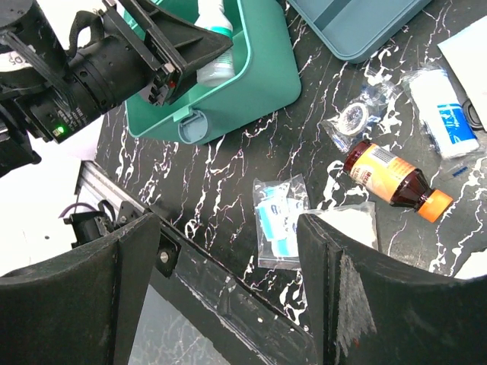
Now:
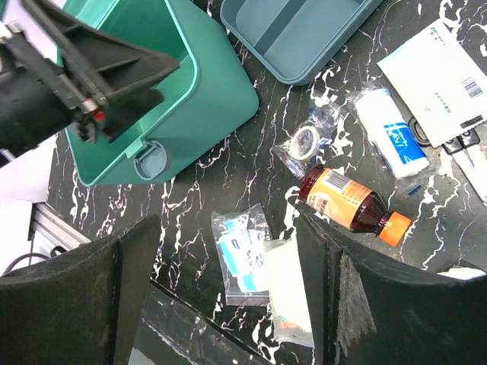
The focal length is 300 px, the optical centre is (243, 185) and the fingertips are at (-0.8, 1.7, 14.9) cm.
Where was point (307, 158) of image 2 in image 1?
[354, 134]
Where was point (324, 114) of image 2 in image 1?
[376, 92]
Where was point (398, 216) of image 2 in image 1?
[440, 193]
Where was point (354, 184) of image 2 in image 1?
[399, 160]
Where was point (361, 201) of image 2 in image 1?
[405, 176]
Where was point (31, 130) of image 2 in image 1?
[119, 89]
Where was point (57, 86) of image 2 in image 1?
[143, 51]
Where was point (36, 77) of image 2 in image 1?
[126, 44]
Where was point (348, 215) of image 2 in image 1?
[390, 189]
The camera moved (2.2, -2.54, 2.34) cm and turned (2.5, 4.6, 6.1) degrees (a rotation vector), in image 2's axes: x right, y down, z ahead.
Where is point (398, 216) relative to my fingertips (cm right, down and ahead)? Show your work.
In image 1: (440, 193)
Lens distortion: small
With the camera's turn undone = (440, 193) rotated by (-2.5, -4.6, -6.1) degrees = (408, 187)
Shift in y = 187 − 216 = -29 px
Pixels from centre = 187 − 185 = 2 px
Depth = (focal length × move down − pixels from centre × move ahead) / shift = (300 × (-2.54) − 2 × 2.34) / (-29) = (-762 − 4.68) / (-29) = -766.68 / (-29) = 26.4 cm
Right of the camera = (x − centre x) × depth / focal length = (398 − 243) × 26.4 / 300 = 13.6 cm
Down from the camera = (y − centre y) × depth / focal length = (216 − 185) × 26.4 / 300 = 2.7 cm
Offset = (right, down, depth) − fingertips = (13.6, 2.7, 26.4) − (-0.8, 1.7, 14.9) = (14.4, 1.0, 11.5) cm
Between the fingers? no
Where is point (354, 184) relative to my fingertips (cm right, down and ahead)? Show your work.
In image 1: (399, 160)
Lens distortion: small
With the camera's turn undone = (399, 160) rotated by (-2.5, -4.6, -6.1) degrees = (366, 159)
Shift in y = 159 − 184 = -25 px
Pixels from centre = 159 − 185 = -26 px
Depth = (focal length × move down − pixels from centre × move ahead) / shift = (300 × (-2.54) − (-26) × 2.34) / (-25) = (-762 − (-60.84)) / (-25) = -701.16 / (-25) = 28.0 cm
Right of the camera = (x − centre x) × depth / focal length = (354 − 243) × 28.0 / 300 = 10.4 cm
Down from the camera = (y − centre y) × depth / focal length = (184 − 185) × 28.0 / 300 = -0.1 cm
Offset = (right, down, depth) − fingertips = (10.4, -0.1, 28.0) − (-0.8, 1.7, 14.9) = (11.2, -1.8, 13.1) cm
Between the fingers? no
